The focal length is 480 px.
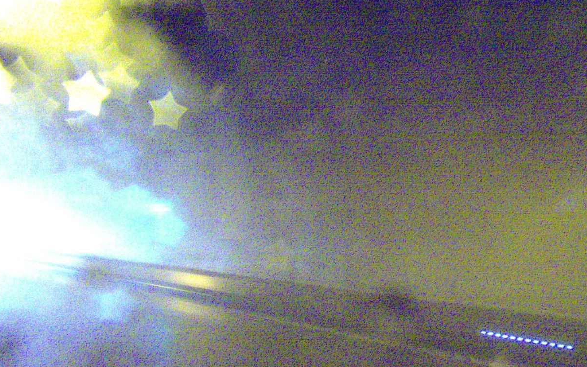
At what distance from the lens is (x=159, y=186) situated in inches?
466

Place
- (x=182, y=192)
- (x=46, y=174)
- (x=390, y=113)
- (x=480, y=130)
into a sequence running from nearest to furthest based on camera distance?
1. (x=480, y=130)
2. (x=390, y=113)
3. (x=182, y=192)
4. (x=46, y=174)

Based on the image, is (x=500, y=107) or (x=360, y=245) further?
(x=360, y=245)

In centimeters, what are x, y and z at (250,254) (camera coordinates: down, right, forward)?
(133, -82, 934)

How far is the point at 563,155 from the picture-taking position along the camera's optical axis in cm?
565

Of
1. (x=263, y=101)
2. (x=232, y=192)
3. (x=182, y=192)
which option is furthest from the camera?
(x=182, y=192)

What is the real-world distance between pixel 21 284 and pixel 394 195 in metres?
7.99

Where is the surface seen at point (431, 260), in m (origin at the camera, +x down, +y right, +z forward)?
(1.04, 1.93, 6.67)

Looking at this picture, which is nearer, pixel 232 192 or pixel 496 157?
pixel 496 157

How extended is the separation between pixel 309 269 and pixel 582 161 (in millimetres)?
4440

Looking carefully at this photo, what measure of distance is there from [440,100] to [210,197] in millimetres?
5514

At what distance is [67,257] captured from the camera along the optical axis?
14.9 m

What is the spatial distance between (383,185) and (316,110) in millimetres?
1810

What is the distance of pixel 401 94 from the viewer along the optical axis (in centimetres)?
713

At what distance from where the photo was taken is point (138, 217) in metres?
12.5

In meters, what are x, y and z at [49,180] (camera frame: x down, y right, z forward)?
(-0.08, -8.16, 16.58)

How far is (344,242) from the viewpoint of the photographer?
7815 mm

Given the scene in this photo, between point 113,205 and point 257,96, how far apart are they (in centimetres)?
629

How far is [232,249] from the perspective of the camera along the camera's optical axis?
31.9ft

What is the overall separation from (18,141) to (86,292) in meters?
6.93

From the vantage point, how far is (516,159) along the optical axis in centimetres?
600

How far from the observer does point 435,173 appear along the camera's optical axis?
6.81 metres

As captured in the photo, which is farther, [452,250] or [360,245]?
[360,245]
